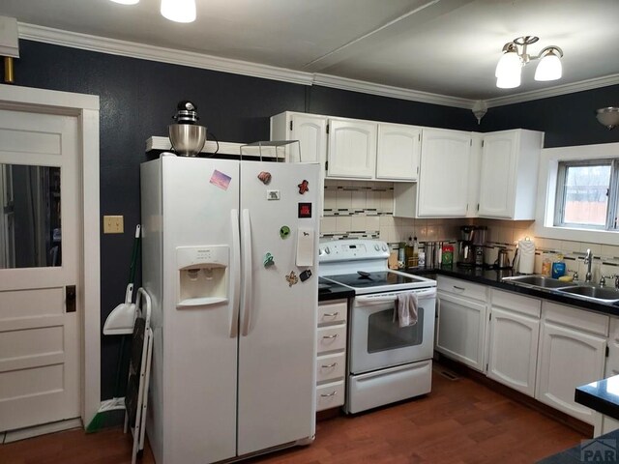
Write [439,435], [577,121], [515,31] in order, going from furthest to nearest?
[577,121] > [439,435] > [515,31]

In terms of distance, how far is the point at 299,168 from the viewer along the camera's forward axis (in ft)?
7.97

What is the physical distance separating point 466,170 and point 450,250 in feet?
2.45

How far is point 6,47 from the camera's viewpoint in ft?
7.43

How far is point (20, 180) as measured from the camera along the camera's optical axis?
251 centimetres

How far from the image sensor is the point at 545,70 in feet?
7.25

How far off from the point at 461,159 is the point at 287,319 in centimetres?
216

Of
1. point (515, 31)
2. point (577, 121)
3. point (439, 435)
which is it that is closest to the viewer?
point (515, 31)

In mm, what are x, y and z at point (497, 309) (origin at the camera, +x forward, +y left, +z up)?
(3215, -1400, -579)

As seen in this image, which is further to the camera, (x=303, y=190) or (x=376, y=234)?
(x=376, y=234)

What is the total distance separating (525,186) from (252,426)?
2751 mm

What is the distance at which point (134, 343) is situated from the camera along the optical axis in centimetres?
252

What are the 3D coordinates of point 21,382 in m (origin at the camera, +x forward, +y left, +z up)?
(2.60, 1.73, -0.91)

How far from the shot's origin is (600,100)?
3.15 meters

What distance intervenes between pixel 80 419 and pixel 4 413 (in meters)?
0.42

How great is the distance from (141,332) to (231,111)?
1531 millimetres

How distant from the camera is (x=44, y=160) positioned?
8.33ft

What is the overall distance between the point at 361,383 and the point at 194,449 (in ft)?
3.77

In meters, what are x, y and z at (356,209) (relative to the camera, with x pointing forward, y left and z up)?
(3.57, -0.39, 0.19)

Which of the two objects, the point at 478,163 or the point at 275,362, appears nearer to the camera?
the point at 275,362

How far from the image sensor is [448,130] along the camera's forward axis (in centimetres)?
356

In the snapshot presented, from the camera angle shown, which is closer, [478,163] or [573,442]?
[573,442]

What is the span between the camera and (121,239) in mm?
2693
